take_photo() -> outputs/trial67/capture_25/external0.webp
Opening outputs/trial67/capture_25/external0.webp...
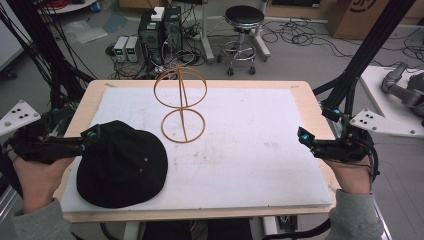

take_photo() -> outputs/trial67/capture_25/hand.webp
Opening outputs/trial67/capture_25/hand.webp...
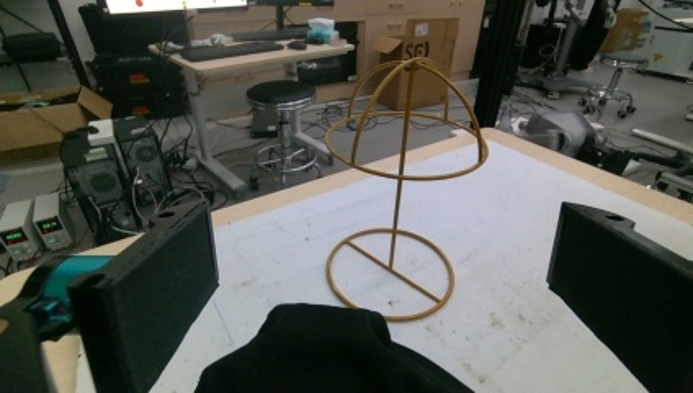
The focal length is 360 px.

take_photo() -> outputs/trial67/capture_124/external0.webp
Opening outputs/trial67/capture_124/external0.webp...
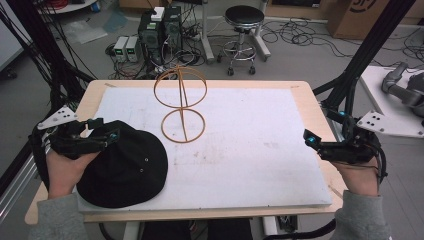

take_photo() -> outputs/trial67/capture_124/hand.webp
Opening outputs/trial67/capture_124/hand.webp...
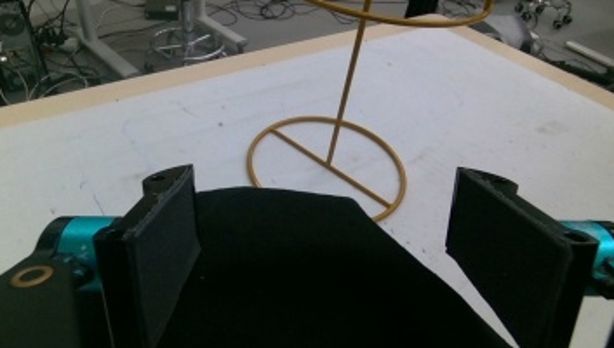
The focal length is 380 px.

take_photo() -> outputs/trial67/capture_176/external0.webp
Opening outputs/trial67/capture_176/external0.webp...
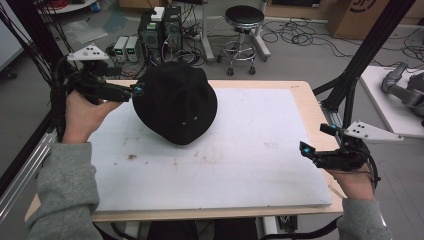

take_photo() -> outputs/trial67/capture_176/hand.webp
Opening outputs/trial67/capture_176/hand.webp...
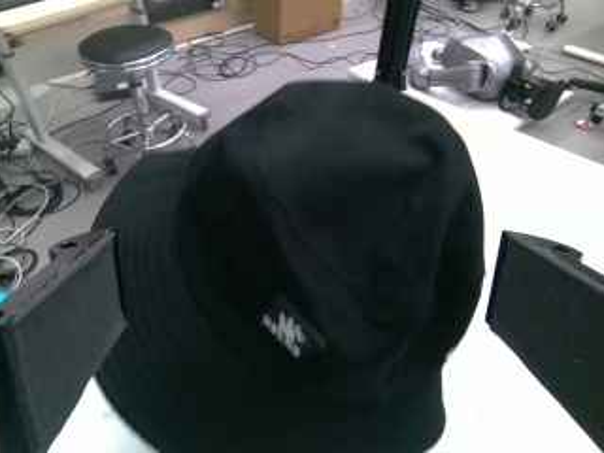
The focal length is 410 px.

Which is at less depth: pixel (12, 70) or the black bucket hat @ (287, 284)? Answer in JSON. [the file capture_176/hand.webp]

{"estimate": "black bucket hat @ (287, 284)"}

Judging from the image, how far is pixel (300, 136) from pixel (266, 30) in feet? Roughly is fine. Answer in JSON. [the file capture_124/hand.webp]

{"estimate_ft": 6}

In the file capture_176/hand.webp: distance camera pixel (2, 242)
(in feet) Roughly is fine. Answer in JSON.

{"estimate_ft": 4}

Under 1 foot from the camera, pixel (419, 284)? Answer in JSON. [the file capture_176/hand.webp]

{"estimate": true}

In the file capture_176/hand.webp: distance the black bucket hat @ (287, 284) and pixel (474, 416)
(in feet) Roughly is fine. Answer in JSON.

{"estimate_ft": 1}

